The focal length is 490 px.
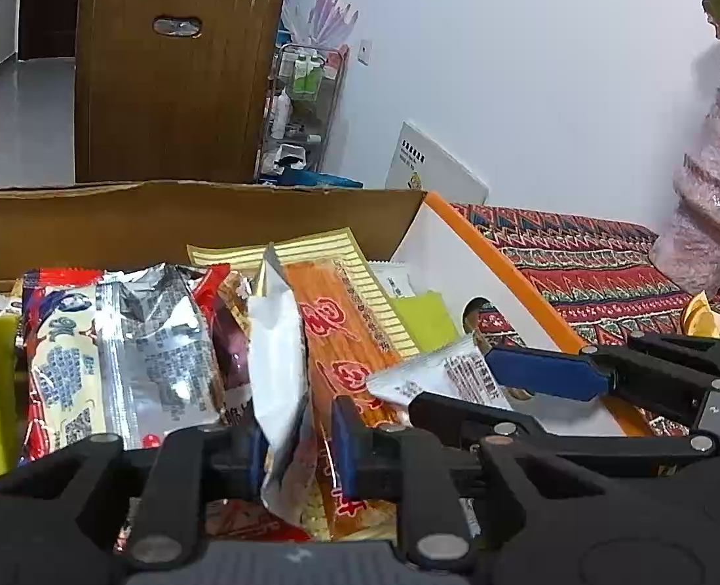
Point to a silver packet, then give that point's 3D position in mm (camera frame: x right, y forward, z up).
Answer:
(280, 375), at (-21, 128, -22)

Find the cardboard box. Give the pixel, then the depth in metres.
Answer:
(149, 223), 0.239 metres

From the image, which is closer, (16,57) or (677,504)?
(677,504)

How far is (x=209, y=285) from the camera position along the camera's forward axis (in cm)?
19.5

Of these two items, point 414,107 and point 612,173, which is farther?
point 414,107

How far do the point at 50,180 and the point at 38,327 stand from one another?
6.524 feet

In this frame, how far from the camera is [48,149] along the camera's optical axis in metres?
1.909

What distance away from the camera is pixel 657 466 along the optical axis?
110 millimetres

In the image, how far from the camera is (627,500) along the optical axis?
6.6 cm

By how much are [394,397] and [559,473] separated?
4.48 inches

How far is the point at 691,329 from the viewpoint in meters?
0.330

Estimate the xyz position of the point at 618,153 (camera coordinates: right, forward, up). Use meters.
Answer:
(0.448, 0.732, 0.232)

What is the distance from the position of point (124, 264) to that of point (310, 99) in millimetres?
1525

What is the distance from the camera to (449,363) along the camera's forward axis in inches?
8.28

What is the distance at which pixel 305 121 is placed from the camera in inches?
70.75

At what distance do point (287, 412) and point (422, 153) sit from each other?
120.4cm

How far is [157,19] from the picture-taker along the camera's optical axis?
729mm

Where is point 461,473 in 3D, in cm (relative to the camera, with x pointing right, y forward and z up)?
(2.1, 9.2, -3.6)
